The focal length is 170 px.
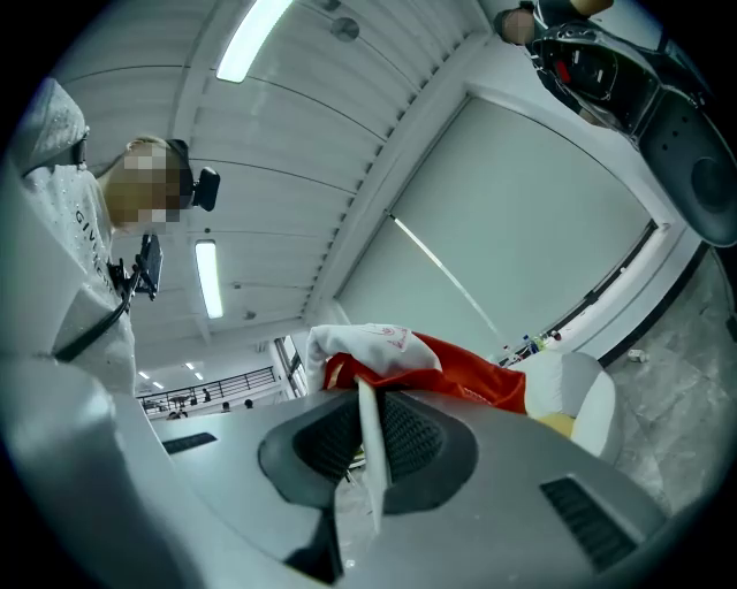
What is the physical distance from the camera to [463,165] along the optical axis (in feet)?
4.83

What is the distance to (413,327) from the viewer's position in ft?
7.04

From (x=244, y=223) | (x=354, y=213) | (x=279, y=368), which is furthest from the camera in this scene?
(x=279, y=368)

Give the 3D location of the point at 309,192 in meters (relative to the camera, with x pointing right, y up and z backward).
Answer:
(-0.760, 1.255, -1.841)

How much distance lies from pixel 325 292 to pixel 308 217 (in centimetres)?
146.3

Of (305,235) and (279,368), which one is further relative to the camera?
(279,368)

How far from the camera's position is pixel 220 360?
5.26 meters

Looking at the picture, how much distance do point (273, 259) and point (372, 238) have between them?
4.912 feet

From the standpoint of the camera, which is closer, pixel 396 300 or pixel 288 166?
pixel 288 166

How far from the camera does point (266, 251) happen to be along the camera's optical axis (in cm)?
213.1

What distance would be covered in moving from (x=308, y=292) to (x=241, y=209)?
2.03m

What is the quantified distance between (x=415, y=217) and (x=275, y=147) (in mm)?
1713

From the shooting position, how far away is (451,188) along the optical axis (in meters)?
1.61

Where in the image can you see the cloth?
(392, 350)

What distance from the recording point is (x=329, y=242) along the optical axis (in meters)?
2.66

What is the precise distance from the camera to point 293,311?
3530mm

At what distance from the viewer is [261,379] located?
609.5 centimetres

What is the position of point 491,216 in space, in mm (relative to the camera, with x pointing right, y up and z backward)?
(1151, 770, -1394)
